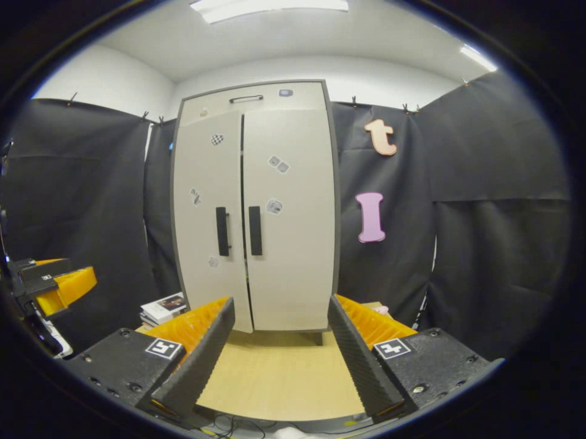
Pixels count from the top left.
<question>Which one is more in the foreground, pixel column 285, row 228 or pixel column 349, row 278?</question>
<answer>Pixel column 285, row 228.</answer>
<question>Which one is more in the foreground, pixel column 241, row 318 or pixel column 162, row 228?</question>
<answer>Pixel column 241, row 318.</answer>
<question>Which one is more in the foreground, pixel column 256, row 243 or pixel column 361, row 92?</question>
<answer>Pixel column 256, row 243.</answer>
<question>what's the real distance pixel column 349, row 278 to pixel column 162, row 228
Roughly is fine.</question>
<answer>About 126 centimeters.</answer>
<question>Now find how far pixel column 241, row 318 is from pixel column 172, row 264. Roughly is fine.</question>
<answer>About 86 centimeters.</answer>
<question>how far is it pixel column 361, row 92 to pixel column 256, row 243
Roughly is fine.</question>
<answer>About 141 centimeters.</answer>
